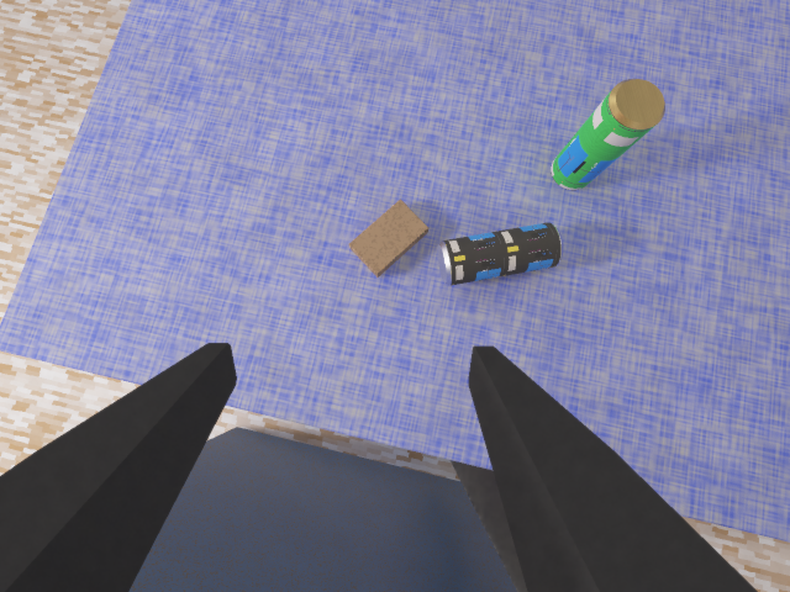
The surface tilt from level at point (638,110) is 0 deg.
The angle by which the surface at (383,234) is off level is 0 deg.
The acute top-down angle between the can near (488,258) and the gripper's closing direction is 11 deg.
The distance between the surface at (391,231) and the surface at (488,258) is 12 centimetres.
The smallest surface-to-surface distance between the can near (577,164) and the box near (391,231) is 18 centimetres.
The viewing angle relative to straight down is 9 deg.
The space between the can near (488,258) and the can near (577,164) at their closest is 7 centimetres.
